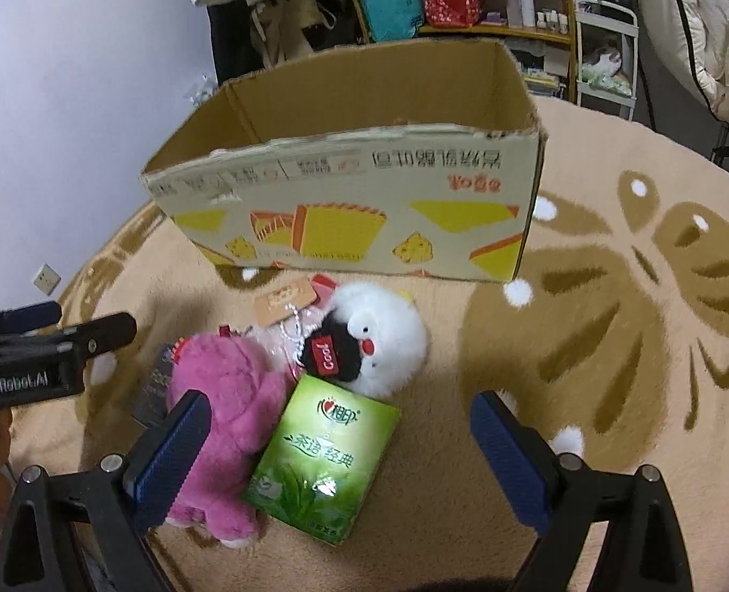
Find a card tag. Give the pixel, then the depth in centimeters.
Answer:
[286, 299], 20.1 centimeters

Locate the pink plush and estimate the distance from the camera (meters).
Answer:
[225, 427], 0.137 meters

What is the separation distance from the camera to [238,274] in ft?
0.851

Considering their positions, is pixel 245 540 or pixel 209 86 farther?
pixel 209 86

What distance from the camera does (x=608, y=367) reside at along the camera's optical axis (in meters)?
0.152

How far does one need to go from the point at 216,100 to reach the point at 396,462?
1.026 ft

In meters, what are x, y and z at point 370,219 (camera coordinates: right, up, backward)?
(0.003, 0.042, -0.177)

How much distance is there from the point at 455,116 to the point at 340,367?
0.728 feet

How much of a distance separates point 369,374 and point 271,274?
128 millimetres

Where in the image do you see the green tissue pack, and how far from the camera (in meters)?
(326, 459), 0.136 meters

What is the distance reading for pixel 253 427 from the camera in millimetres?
143

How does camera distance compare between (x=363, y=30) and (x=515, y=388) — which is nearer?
(x=515, y=388)

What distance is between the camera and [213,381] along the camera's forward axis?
139 millimetres

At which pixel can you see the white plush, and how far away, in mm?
(385, 342), 159 mm

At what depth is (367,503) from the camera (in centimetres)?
14.5

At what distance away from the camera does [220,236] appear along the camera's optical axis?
22.3cm

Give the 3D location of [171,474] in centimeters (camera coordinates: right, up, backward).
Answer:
(-5.3, -5.0, -7.0)

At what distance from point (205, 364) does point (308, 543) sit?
0.360ft

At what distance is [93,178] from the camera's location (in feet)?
2.601

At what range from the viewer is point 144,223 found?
0.358 meters

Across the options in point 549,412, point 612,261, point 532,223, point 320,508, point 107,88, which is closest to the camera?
point 320,508
